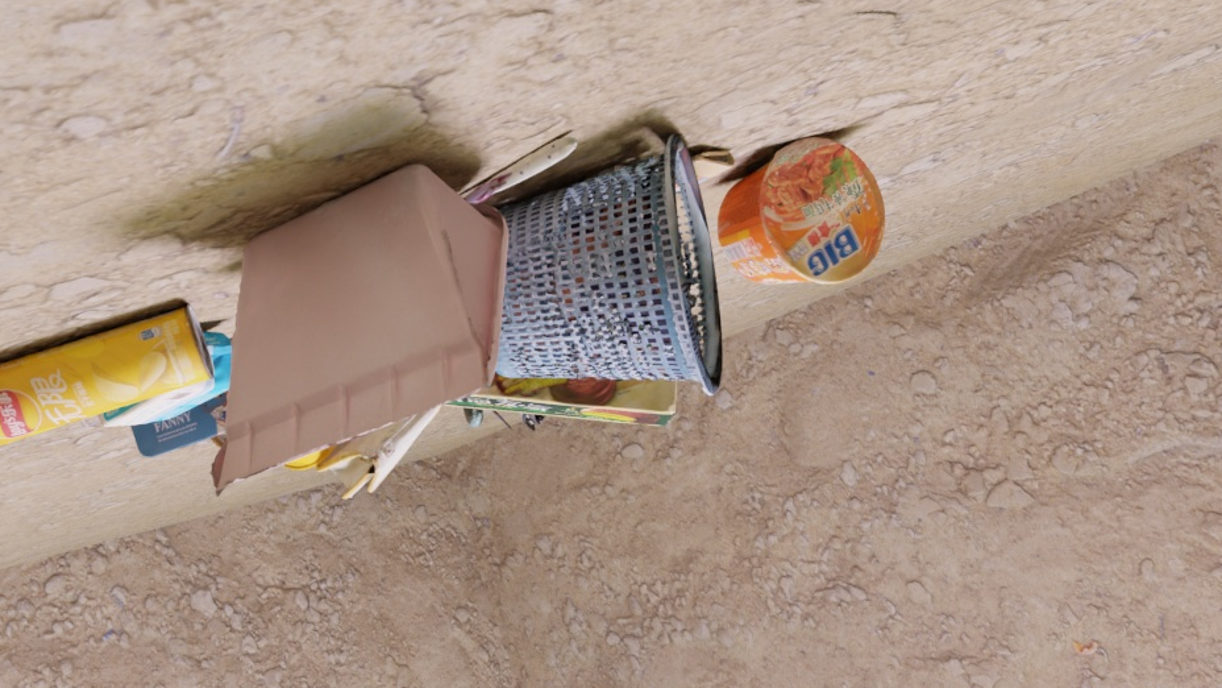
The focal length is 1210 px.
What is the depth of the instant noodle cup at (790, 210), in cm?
126.8
